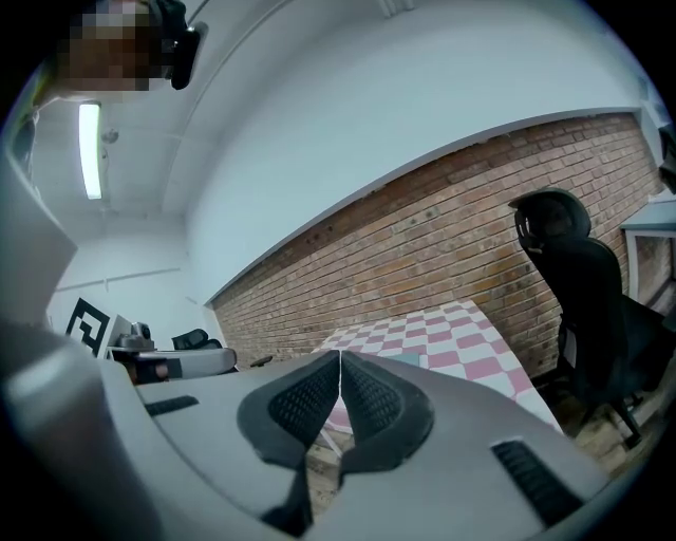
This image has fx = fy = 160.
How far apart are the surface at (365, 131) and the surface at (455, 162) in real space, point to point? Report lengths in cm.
46.8
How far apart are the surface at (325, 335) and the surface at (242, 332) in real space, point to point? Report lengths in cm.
131.3
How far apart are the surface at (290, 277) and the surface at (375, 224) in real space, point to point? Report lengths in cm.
71.9
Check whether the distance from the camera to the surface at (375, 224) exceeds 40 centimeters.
Yes.
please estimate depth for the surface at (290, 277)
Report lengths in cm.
116.8
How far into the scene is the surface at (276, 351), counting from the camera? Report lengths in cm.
141.1
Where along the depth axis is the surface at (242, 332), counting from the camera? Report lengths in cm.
172.2
